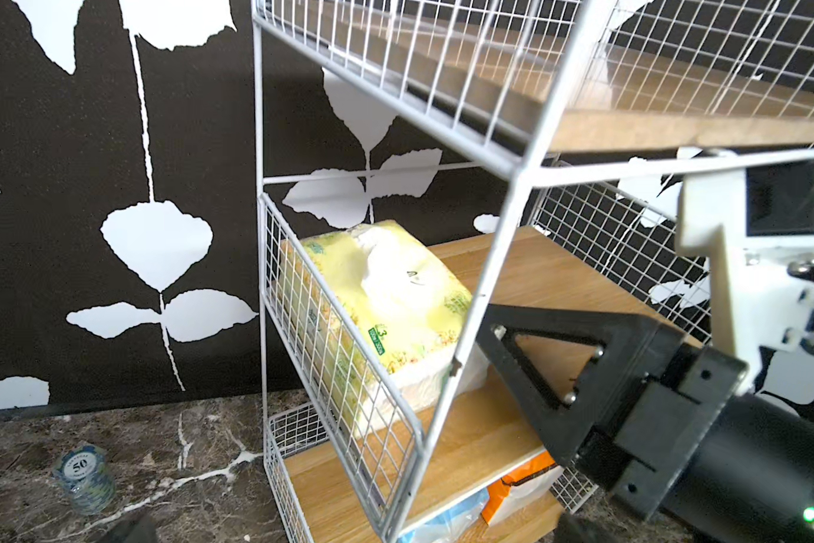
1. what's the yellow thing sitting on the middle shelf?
it looks like a soft pack of tissues with one pulled partway out.
2. Robot, how far forward along the gripper's axis is the orange box located at x=518, y=490 from your fingertips, in meters?
0.212 metres
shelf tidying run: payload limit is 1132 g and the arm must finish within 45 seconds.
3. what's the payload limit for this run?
the payload limit is 1132 g.
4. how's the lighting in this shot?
bright, with some washed-out whites
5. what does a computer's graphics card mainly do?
it mainly renders images and sends them to the display.
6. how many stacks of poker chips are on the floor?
there's one stack of chips on the floor.
7. How far must the arm move sideways so the gripper is aligned with the orange box located at x=518, y=490, in meters?
right 0.154 metres
